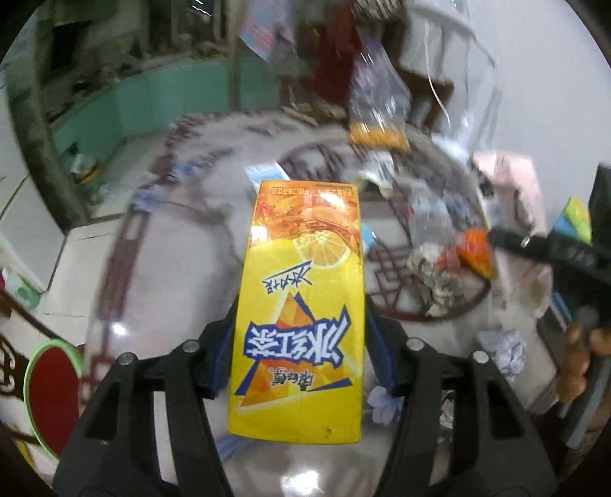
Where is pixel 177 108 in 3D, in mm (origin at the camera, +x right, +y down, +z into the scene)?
(-1341, -1399, 1943)

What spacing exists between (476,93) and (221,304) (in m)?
0.859

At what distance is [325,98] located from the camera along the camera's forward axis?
962 millimetres

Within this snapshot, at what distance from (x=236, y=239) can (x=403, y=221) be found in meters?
0.238

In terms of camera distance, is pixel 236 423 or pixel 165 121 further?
pixel 165 121

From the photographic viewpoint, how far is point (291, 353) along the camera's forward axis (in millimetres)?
85

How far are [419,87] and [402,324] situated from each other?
0.910 m

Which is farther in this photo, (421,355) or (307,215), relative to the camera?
(307,215)

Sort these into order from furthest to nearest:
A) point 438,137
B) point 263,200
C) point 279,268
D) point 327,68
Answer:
point 327,68 → point 438,137 → point 263,200 → point 279,268

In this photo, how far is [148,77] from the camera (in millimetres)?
1556

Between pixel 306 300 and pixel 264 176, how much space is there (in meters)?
0.241

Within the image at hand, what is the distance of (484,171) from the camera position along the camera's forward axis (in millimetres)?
188

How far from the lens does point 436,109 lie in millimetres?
662

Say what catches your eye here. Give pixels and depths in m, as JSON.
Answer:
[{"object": "yellow drink carton", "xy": [301, 305], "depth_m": 0.095}, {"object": "bench", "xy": [172, 268], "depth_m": 0.237}]

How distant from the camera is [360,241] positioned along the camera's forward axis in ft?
0.362

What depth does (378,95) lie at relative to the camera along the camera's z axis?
456 mm

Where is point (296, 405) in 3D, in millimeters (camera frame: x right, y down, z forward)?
(-3, 63, 74)

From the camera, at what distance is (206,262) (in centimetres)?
24.8
